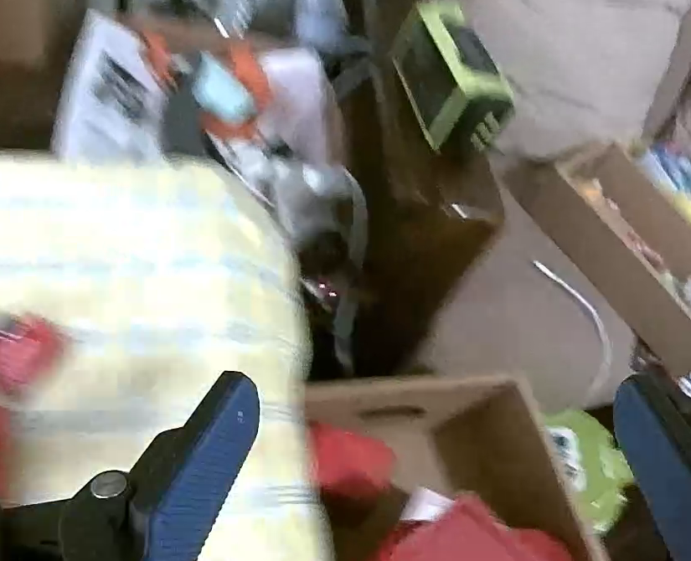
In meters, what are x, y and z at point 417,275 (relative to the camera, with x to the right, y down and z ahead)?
(0.068, -0.005, 0.490)

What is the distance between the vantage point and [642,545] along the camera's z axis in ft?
2.974

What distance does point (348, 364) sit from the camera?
58.2 cm

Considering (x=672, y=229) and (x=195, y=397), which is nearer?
(x=195, y=397)

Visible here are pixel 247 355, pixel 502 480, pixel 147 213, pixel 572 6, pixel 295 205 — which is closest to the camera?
pixel 247 355

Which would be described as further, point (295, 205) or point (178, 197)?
point (295, 205)

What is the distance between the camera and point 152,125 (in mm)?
600

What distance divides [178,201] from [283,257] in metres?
0.083

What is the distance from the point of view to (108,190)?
1.020 ft

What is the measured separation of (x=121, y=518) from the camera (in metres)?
0.071

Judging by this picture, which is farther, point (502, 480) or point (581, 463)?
point (581, 463)

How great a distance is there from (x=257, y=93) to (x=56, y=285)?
1.534 ft

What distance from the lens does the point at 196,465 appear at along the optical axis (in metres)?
0.088

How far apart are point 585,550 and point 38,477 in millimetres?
395

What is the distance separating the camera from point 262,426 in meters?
0.260

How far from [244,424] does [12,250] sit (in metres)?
0.239

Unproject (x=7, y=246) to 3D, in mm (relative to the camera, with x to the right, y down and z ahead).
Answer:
(-207, -15, 264)

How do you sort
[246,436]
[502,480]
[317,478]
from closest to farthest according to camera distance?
[246,436] → [317,478] → [502,480]

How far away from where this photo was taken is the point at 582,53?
73.7cm

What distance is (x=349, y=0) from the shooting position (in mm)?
823

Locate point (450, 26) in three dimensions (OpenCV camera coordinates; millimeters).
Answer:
(98, -253, 463)

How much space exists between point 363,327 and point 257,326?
0.883 feet

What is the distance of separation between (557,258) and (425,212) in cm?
35.4
